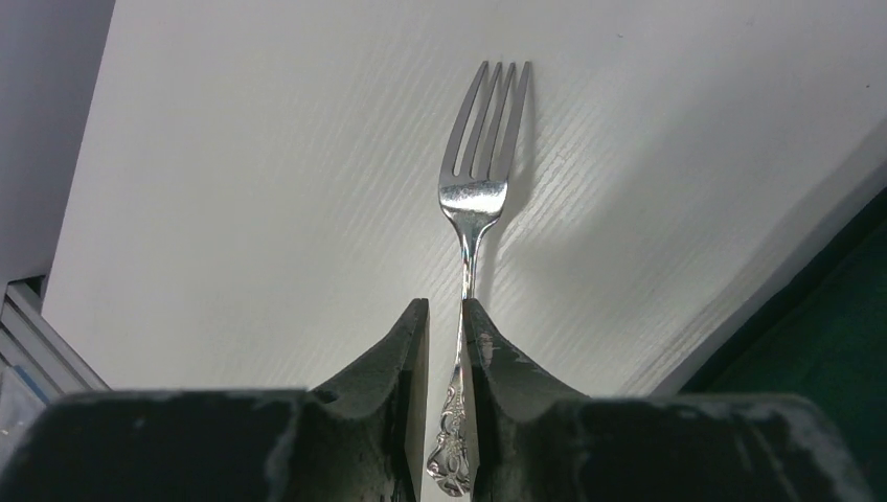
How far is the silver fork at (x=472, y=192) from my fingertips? 4.7 cm.
